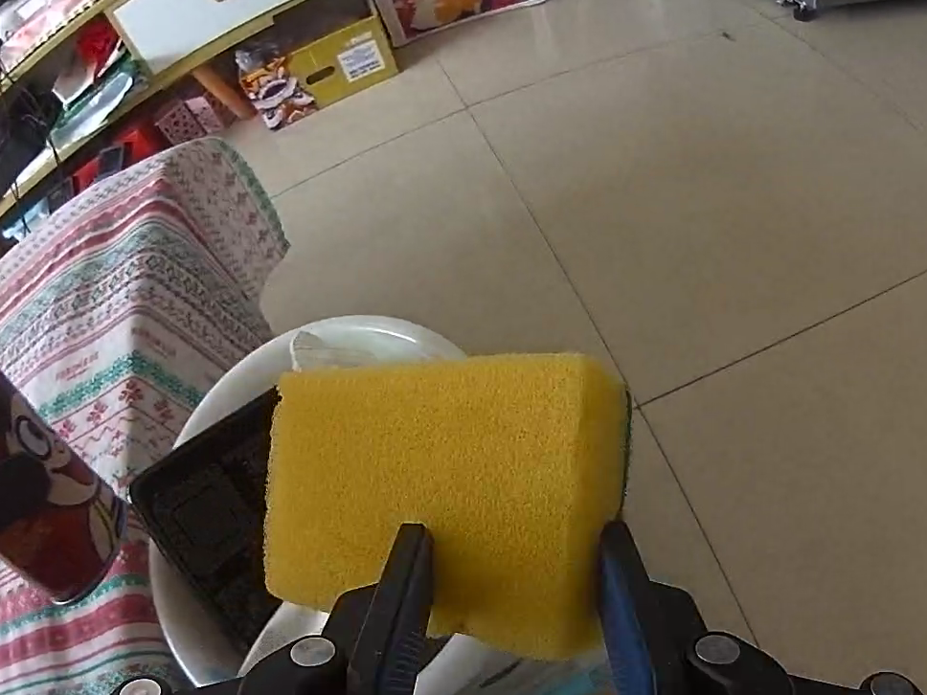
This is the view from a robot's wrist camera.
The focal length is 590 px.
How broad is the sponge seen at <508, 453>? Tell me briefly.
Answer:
2.3 inches
